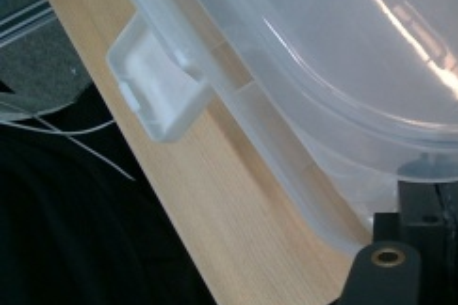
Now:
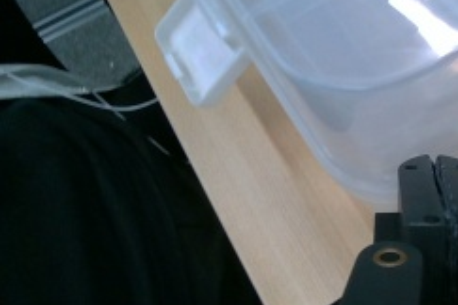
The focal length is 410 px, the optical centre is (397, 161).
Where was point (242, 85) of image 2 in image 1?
[211, 110]
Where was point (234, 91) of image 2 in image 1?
[203, 114]
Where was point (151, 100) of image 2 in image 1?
[108, 121]
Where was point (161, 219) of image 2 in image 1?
[126, 260]
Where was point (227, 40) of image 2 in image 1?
[187, 70]
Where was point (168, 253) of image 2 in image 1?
[136, 298]
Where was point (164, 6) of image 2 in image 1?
[119, 19]
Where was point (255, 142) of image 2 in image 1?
[228, 170]
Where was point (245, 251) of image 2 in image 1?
[222, 294]
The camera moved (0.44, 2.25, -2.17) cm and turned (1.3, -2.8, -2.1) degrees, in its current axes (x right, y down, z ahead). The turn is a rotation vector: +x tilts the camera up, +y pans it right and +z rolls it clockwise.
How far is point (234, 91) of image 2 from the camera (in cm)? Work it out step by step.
In image 1: (203, 114)
Lens distortion: small
Corrected for the turn = (203, 114) rotated by (-1.3, 2.8, 2.1) degrees = (229, 118)
Disparity in y = 118 − 91 = 27 px
Pixels from centre = 118 − 161 = -43 px
Depth = (focal length × move down − pixels from centre × move ahead) ÷ disparity = (410 × 2.25 − (-43) × (-2.17)) ÷ 27 = (922.5 − 93.31) ÷ 27 = 829.19 ÷ 27 = 30.7 cm
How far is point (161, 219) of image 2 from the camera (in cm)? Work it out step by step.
In image 1: (126, 260)
Lens distortion: small
Corrected for the turn = (126, 260) rotated by (-1.3, 2.8, 2.1) degrees = (149, 257)
Disparity in y = 257 − 219 = 38 px
Pixels from centre = 257 − 161 = 96 px
Depth = (focal length × move down − pixels from centre × move ahead) ÷ disparity = (410 × 2.25 − 96 × (-2.17)) ÷ 38 = (922.5 − (-208.32)) ÷ 38 = 1130.82 ÷ 38 = 29.8 cm
